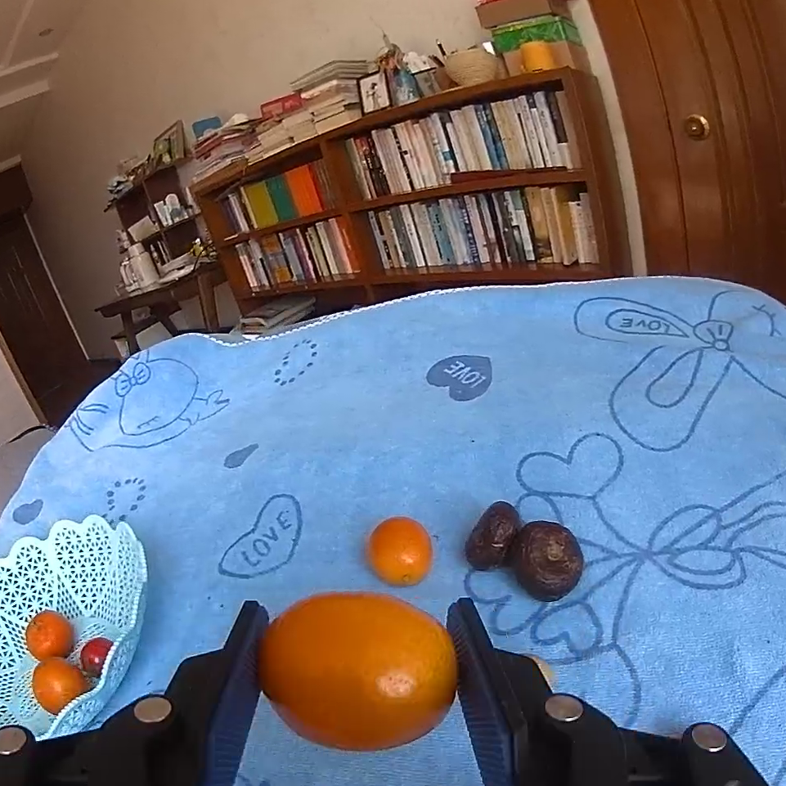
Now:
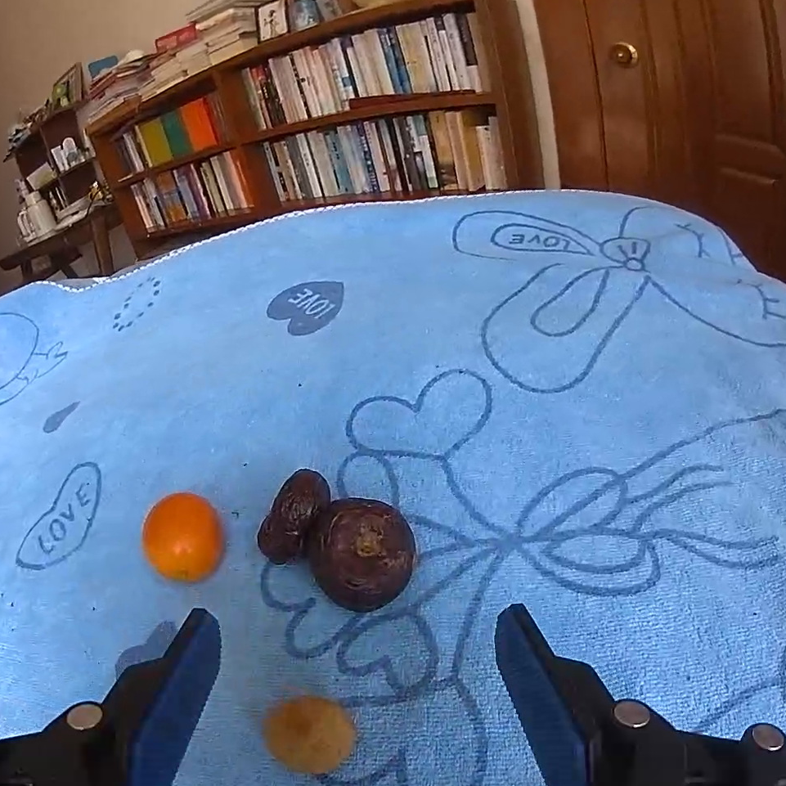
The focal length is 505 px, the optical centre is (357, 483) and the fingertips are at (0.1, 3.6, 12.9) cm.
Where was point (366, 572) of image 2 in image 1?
[554, 571]
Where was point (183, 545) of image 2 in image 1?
[409, 556]
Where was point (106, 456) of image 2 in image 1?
[302, 490]
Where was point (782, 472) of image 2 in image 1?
out of view
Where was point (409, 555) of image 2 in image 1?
[580, 562]
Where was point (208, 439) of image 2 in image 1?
[400, 480]
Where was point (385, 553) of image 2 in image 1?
[566, 558]
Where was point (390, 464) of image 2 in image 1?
[554, 502]
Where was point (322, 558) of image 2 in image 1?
[524, 562]
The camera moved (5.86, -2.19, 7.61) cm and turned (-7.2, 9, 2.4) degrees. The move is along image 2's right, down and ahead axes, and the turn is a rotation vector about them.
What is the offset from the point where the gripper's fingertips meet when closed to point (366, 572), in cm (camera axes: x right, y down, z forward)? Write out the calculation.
Same point in image 1: (554, 571)
Lens distortion: too large to triangulate
Depth ≈ 17.8 cm
Right of the camera = (x − centre x) × depth ÷ focal length = (366 − 357) × 17.8 ÷ 505 = 0.3 cm
Down from the camera = (y − centre y) × depth ÷ focal length = (572 − 483) × 17.8 ÷ 505 = 3.1 cm
Offset = (right, down, depth) − fingertips = (0.3, 3.1, 17.8) − (0.1, 3.6, 12.9) = (0.2, -0.5, 4.9) cm
Would closing now pinch that exact spot? no
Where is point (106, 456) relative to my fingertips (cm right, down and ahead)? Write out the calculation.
Same point in image 1: (302, 490)
Lens distortion: too large to triangulate
Depth ≈ 29.6 cm
Right of the camera ≈ -16.2 cm
Down from the camera ≈ -1.7 cm
Offset = (right, down, depth) − fingertips = (-16.2, -1.7, 29.6) − (0.1, 3.6, 12.9) = (-16.3, -5.3, 16.7) cm
Would closing now pinch that exact spot? no
